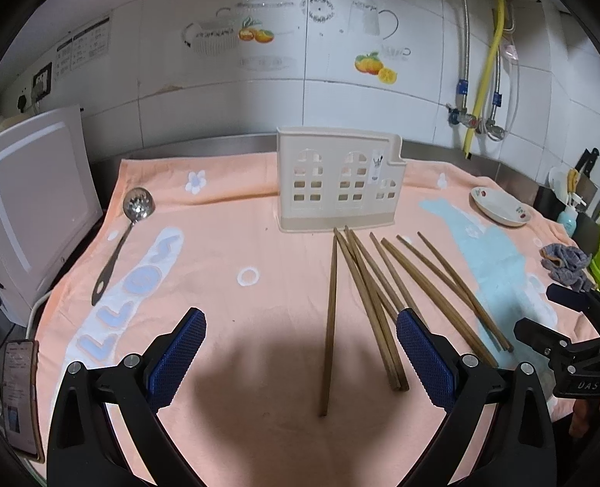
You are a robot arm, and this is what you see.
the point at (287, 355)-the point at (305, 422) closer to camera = point at (305, 422)
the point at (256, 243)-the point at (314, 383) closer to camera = point at (314, 383)
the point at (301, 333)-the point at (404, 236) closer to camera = point at (301, 333)
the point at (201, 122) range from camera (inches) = 15
